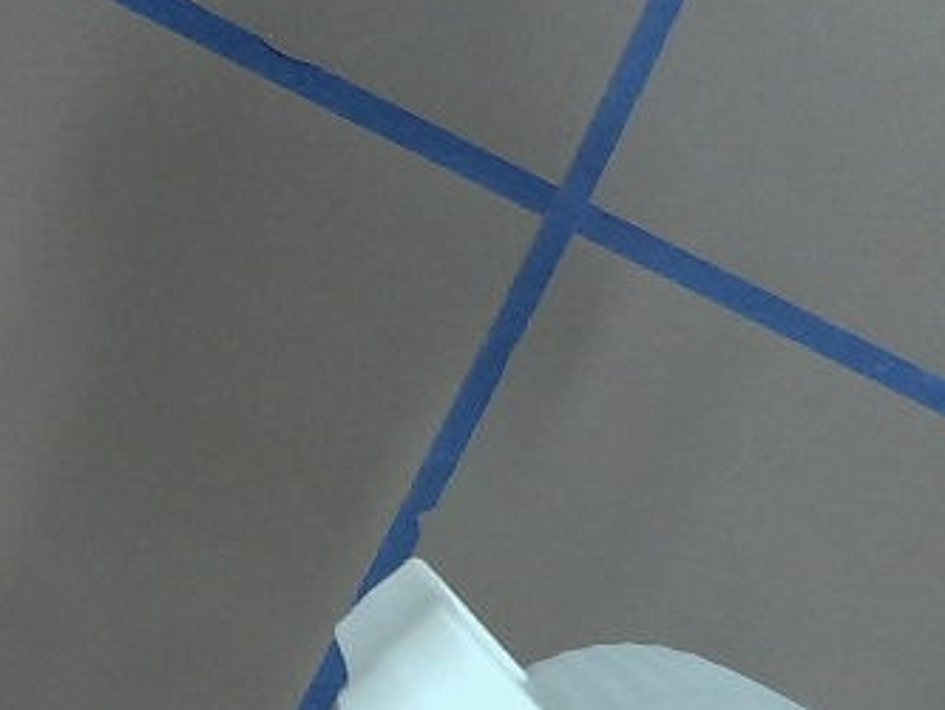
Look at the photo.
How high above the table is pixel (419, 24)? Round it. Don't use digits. zero inches
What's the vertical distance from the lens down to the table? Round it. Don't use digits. sixteen inches
